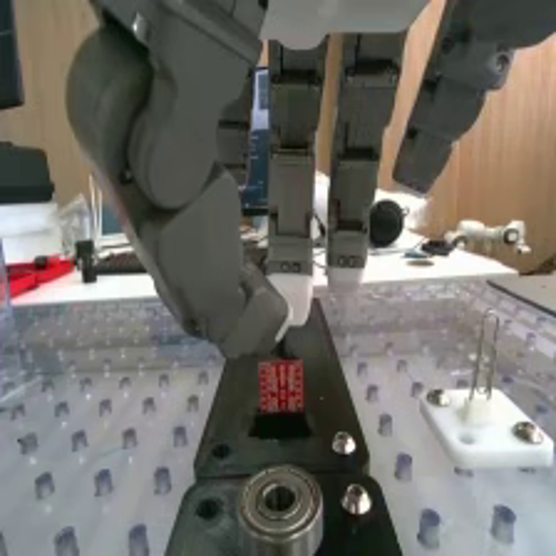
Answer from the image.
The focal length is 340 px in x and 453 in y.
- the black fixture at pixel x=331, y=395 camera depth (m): 0.169
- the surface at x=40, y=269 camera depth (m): 0.842
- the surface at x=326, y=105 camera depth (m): 2.554
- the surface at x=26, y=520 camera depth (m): 0.125
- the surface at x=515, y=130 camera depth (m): 2.579
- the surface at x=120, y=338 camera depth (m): 0.277
